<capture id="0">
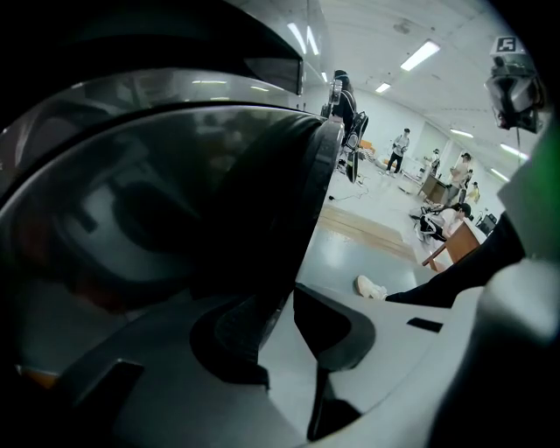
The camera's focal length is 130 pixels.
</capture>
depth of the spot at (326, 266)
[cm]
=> 77 centimetres.
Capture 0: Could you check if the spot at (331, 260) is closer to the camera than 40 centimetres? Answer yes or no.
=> No.
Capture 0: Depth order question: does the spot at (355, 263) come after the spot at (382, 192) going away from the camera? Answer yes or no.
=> No.
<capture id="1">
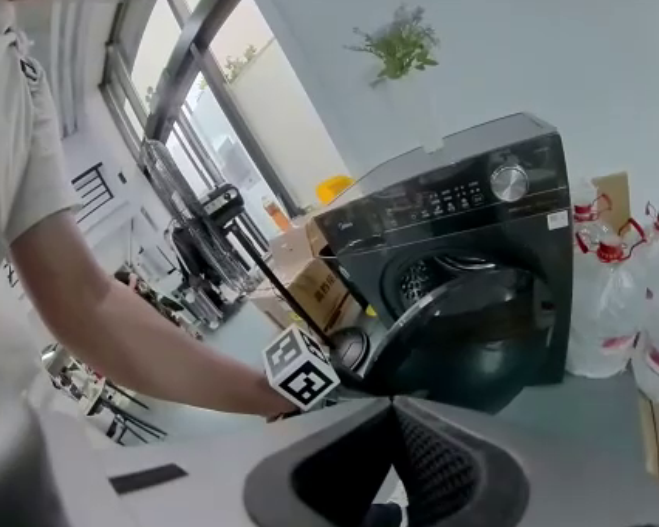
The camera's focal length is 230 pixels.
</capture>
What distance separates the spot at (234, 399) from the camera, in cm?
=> 29 centimetres.
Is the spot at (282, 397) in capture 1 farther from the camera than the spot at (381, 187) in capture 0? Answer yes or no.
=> No.
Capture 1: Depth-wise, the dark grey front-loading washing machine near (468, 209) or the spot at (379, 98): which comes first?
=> The dark grey front-loading washing machine near (468, 209).
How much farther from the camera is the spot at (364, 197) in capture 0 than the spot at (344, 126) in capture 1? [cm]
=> 90 centimetres.
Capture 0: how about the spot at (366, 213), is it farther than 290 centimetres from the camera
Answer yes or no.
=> No.
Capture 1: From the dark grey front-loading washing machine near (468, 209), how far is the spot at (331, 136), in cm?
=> 108 centimetres.
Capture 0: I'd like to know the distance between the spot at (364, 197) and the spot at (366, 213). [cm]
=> 54 centimetres.
